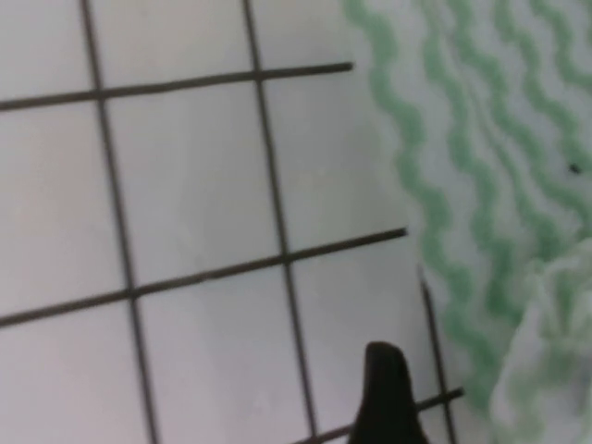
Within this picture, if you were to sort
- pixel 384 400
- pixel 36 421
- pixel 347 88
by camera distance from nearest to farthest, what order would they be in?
1. pixel 384 400
2. pixel 36 421
3. pixel 347 88

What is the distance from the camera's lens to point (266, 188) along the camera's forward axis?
0.150m

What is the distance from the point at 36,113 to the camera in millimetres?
134

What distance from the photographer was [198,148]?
14.5 cm

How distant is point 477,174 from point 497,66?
3.4cm

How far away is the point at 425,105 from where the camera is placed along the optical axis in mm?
164

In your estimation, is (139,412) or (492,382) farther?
(492,382)

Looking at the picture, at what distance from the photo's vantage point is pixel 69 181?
0.444 ft

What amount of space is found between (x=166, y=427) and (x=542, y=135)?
140 mm

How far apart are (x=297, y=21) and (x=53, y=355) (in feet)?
0.350

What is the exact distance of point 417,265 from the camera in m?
0.161

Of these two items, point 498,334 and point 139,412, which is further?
point 498,334

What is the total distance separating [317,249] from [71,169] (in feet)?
0.215

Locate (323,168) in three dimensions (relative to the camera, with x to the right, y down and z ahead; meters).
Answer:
(0.008, -0.018, 0.154)

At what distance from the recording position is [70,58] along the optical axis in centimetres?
13.7

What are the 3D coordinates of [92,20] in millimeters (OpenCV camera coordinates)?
(-50, -53, 139)

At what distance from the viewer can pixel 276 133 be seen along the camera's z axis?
0.498ft

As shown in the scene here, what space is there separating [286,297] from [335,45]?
7.2cm

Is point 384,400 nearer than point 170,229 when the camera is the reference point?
Yes

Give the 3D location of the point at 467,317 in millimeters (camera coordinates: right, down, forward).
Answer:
(51, 25, 166)

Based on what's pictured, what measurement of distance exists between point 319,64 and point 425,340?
0.084 meters

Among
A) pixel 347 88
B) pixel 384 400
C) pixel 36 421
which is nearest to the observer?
pixel 384 400

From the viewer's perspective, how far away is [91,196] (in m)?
0.137
